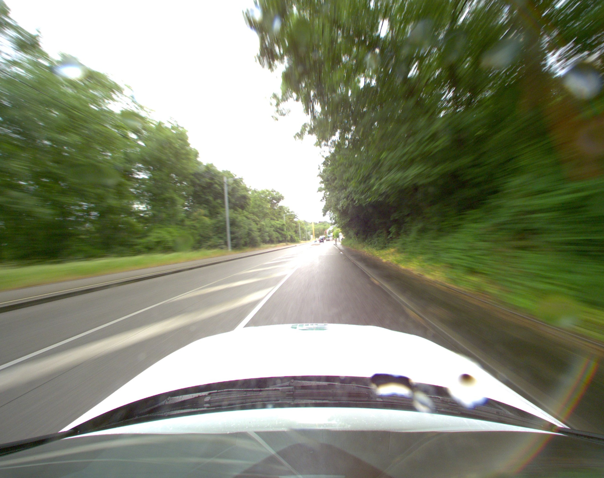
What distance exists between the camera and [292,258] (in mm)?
18027

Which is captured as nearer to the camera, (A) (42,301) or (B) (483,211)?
(A) (42,301)

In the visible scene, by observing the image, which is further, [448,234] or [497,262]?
[448,234]

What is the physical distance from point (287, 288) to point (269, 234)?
40.3 m

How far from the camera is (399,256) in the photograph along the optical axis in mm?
11335

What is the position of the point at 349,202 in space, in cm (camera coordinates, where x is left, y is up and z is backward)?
(-349, 275, -1814)

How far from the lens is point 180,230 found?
22445mm

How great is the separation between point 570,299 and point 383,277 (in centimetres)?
480

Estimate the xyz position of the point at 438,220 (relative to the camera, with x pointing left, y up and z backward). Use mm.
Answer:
(-5248, 660, -8988)

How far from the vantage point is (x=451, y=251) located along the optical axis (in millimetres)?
6842

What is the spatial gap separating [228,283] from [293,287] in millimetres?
2598

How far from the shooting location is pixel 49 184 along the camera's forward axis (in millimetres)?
14708

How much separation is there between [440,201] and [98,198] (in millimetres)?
20308

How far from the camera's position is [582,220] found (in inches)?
146

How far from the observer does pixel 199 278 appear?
9260mm

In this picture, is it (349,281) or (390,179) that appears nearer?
(390,179)

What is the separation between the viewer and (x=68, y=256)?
49.6 feet

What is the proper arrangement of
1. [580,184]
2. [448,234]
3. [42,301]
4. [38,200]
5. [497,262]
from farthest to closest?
[38,200] > [448,234] > [42,301] > [497,262] > [580,184]

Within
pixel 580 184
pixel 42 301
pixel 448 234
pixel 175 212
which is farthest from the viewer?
pixel 175 212

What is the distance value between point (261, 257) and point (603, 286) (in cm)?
1907

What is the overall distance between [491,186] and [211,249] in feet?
80.9

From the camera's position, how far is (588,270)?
153 inches

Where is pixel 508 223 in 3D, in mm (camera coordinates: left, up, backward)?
(-4603, 323, -5155)
